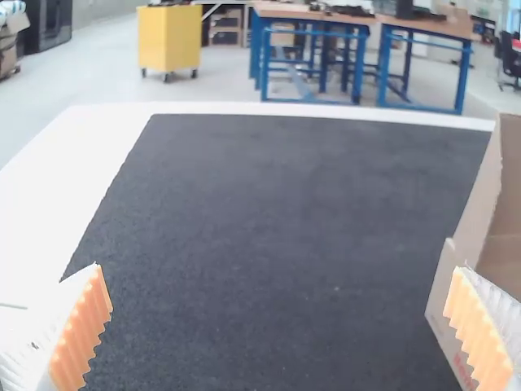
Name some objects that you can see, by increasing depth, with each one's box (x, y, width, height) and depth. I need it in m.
1. cardboard box: [425, 114, 96, 277]; 0.261 m
2. black mat: [66, 115, 422, 276]; 0.495 m
3. yellow rolling cabinet: [138, 5, 64, 77]; 4.172 m
4. black cabinet: [24, 0, 48, 54]; 5.891 m
5. cardboard box: [210, 9, 32, 20]; 6.158 m
6. cardboard box: [209, 28, 34, 18]; 6.369 m

